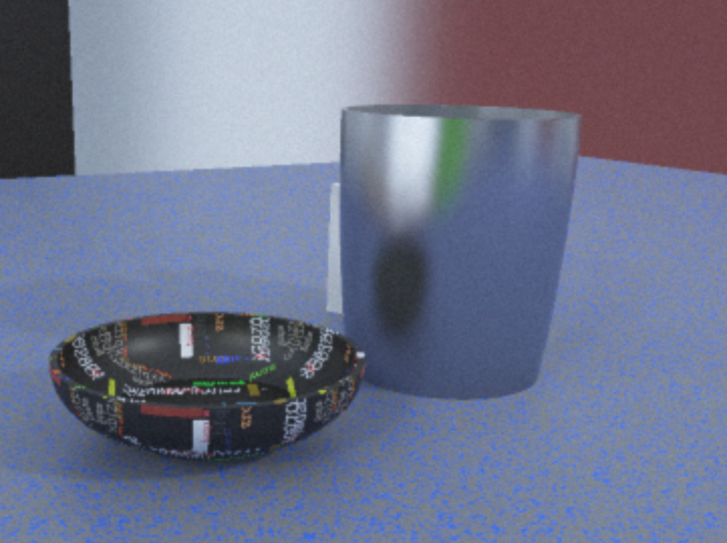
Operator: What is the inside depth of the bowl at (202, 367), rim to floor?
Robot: 2.2 centimeters.
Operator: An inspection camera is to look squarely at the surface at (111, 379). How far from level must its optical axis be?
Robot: 49°.
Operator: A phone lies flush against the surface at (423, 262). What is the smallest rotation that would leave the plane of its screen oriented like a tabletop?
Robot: 87°.
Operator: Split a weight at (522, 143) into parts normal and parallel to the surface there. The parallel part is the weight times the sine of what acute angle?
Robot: 90°.
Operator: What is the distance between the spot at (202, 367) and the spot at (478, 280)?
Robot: 11.2 centimeters.
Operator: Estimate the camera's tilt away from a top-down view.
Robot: 77°.
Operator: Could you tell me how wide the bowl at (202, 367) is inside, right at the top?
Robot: 10.4 centimeters.
